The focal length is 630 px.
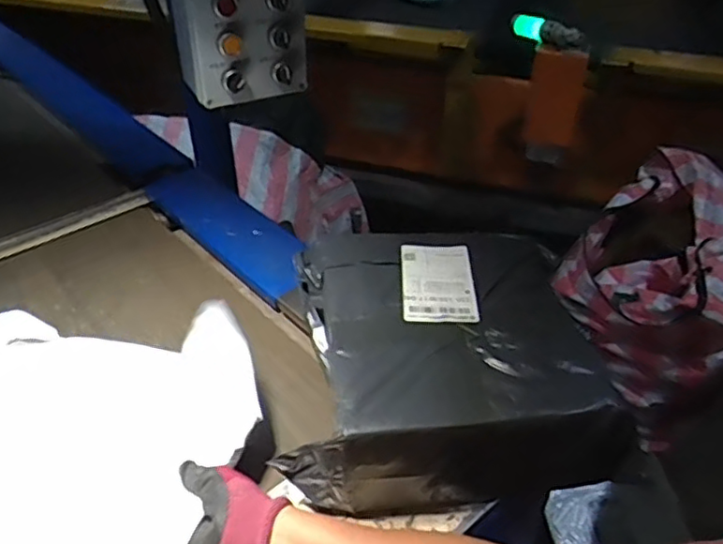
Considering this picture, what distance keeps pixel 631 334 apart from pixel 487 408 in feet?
3.00

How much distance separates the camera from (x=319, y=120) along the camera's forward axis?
196.8 cm

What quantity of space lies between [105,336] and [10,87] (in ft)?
2.86

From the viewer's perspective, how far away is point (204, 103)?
0.81 m

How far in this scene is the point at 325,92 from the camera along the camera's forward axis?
194.2cm

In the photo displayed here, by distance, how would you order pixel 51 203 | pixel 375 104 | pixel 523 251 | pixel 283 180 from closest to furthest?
pixel 523 251 < pixel 51 203 < pixel 283 180 < pixel 375 104

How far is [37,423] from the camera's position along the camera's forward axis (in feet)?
2.27

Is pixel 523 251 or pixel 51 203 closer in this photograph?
pixel 523 251

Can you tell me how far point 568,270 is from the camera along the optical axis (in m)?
1.41

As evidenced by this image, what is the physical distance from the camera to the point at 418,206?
212.6cm

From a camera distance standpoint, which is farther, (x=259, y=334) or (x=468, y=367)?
(x=259, y=334)

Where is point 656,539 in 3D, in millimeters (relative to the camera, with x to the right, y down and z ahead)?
(583, 528, 1234)

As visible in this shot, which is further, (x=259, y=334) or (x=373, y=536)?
(x=259, y=334)

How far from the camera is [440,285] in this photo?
2.174 ft

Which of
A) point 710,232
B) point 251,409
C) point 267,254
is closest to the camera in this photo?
point 251,409

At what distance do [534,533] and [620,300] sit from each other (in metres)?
0.49

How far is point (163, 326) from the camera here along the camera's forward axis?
838 millimetres

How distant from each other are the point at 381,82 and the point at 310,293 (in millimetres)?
1355

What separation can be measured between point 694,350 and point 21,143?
151.4 cm

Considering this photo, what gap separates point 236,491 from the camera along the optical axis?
52.3 centimetres

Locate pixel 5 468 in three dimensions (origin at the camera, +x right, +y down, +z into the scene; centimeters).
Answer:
(-37.0, 20.4, 64.9)

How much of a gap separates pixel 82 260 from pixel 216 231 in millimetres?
204

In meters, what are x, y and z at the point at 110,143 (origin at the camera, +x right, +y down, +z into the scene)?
(-0.490, -0.252, 1.221)
